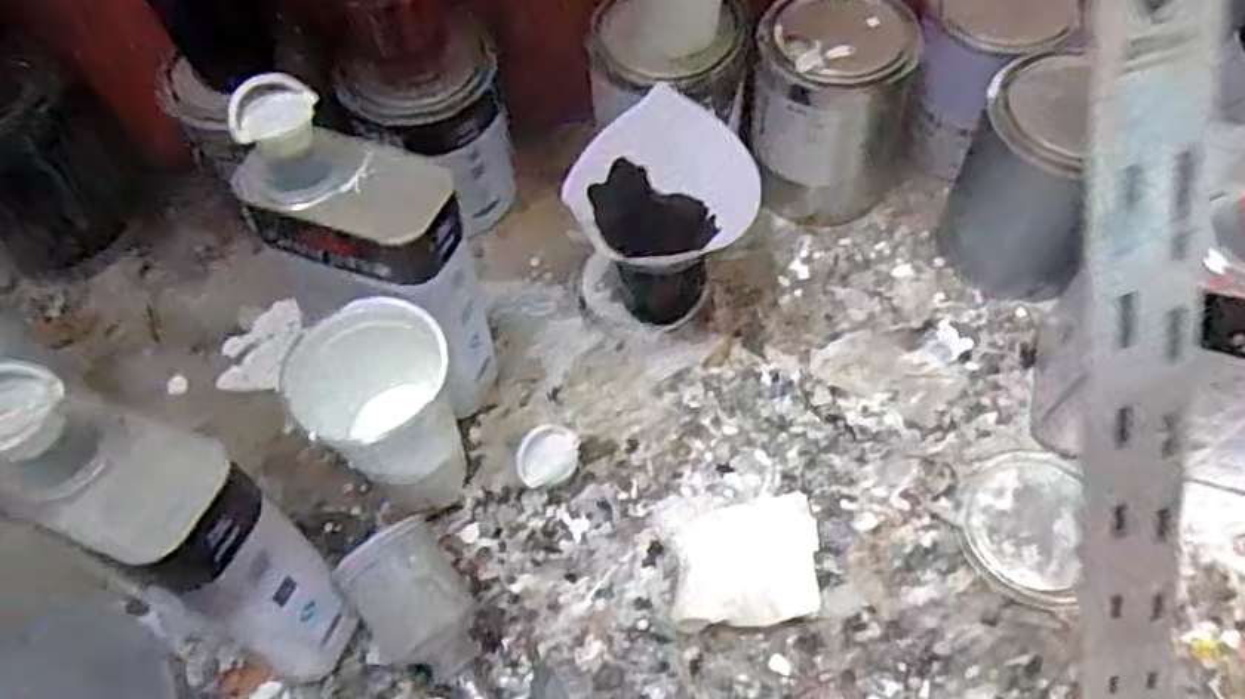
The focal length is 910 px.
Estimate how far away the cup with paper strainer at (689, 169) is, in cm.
60.1
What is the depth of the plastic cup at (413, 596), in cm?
49.5
